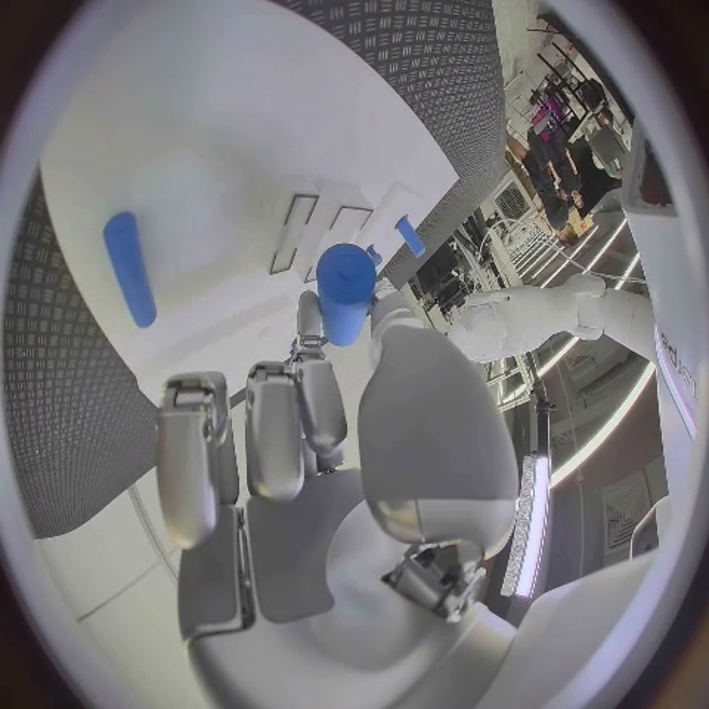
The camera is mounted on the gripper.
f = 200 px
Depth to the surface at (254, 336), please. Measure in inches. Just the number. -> 8.5
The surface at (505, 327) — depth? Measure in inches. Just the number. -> 12.1
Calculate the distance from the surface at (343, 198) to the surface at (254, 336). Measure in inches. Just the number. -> 6.1
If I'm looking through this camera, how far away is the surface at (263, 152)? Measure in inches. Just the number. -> 2.8
